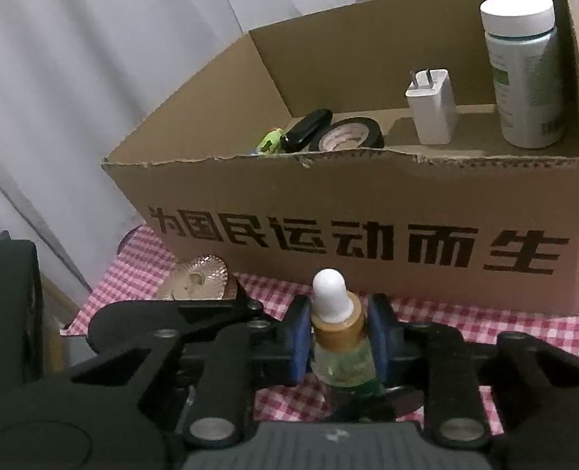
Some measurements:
shallower of the cardboard box at (x=360, y=211) and the tape roll at (x=348, y=137): the cardboard box
point (x=165, y=186) z distance from camera: 10 inches
larger camera distance point (x=550, y=382) or point (x=475, y=123): point (x=475, y=123)
point (x=141, y=263) depth estimate: 15 inches
point (x=377, y=104) depth: 16 inches
